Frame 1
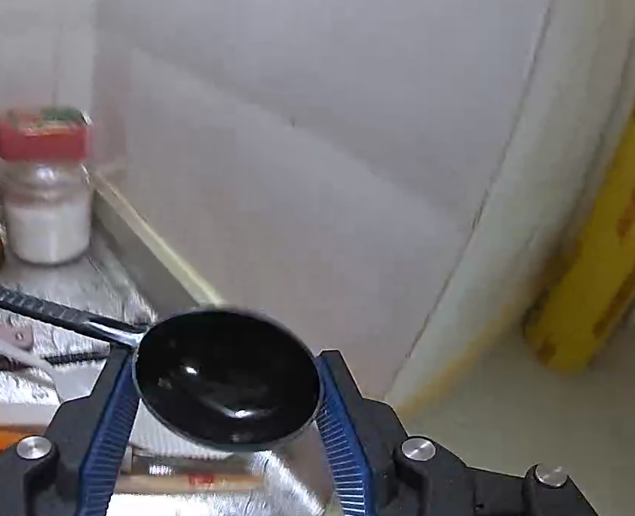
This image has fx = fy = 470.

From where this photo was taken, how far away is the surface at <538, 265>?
41.8 cm
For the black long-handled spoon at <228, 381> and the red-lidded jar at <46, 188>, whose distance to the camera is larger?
the red-lidded jar
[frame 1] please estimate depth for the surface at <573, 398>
42.0 cm
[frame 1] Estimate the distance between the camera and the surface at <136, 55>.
31.5 cm
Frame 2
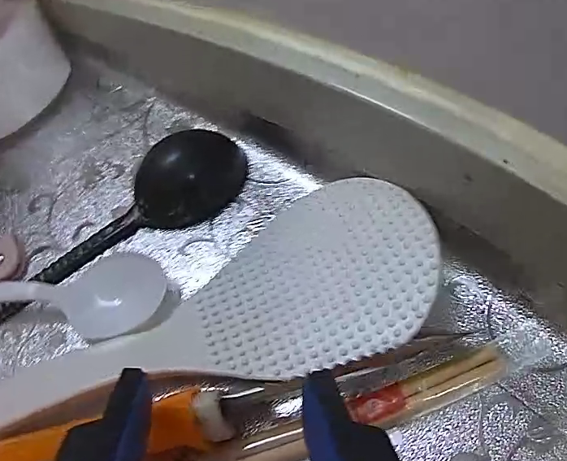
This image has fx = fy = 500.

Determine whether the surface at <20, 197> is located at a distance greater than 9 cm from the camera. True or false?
true
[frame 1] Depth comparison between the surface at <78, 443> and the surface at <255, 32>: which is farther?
the surface at <255, 32>
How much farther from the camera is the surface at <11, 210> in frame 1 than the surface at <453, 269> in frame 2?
17.4 cm
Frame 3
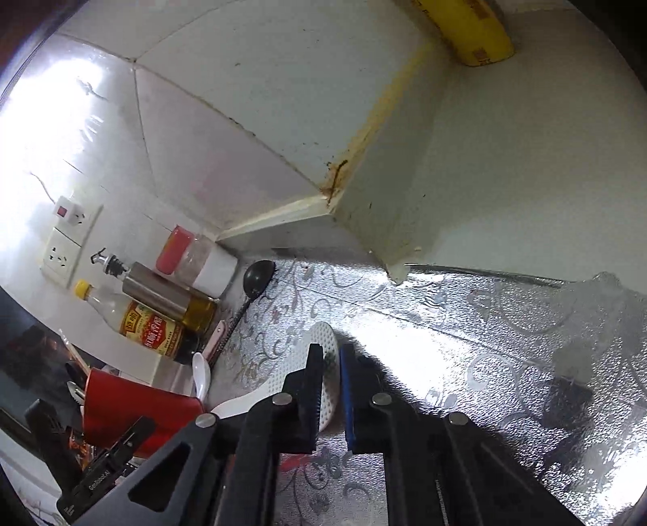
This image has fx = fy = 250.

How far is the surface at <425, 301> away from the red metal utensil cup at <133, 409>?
27.8 cm
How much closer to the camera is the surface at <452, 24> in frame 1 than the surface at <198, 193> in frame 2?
2.8 cm
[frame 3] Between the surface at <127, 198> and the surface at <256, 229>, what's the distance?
33.8 cm
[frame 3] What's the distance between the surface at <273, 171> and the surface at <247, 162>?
2.1 cm
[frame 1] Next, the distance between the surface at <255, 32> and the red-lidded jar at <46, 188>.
22.1 cm
